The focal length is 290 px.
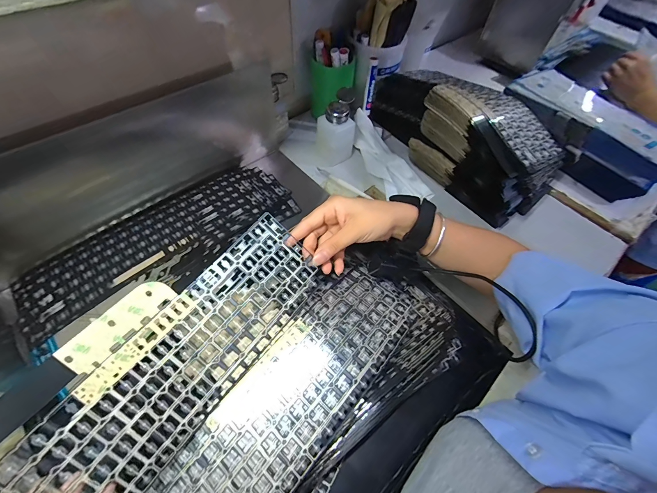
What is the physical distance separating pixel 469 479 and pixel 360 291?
0.20m

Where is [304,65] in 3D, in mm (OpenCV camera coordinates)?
(-49, -362, 572)

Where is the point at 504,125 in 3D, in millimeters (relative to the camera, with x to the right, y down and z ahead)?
(279, -193, 455)

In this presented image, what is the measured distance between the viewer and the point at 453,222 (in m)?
0.37

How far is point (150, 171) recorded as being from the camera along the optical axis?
0.45 meters

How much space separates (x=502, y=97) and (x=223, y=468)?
0.65 meters

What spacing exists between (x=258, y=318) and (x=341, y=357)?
0.10 m

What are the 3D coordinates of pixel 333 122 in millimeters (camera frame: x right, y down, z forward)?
(8, -215, 497)

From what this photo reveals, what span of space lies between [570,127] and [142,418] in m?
0.78

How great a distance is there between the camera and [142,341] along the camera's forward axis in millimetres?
267

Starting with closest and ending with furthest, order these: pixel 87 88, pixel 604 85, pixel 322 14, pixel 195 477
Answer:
1. pixel 195 477
2. pixel 87 88
3. pixel 322 14
4. pixel 604 85

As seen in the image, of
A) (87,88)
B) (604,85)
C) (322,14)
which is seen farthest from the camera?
(604,85)

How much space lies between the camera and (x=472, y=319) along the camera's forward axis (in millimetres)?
411

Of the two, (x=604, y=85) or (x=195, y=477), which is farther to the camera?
(x=604, y=85)

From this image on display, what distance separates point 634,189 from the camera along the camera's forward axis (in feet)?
1.65

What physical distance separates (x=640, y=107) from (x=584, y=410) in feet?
3.04

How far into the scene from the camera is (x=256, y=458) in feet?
0.86

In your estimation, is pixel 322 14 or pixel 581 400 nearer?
pixel 581 400

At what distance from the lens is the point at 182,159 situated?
18.42 inches

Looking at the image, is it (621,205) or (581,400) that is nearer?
(581,400)

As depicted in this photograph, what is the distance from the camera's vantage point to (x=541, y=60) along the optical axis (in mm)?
790

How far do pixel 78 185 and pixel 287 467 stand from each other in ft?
1.45

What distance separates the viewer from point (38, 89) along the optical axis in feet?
1.16
